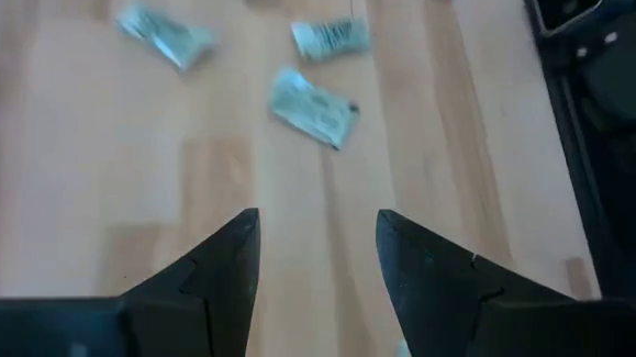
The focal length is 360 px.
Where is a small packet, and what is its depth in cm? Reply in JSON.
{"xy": [320, 113], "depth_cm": 22.8}
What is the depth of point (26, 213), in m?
0.189
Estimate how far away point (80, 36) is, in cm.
21.7
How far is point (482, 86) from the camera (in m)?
0.261
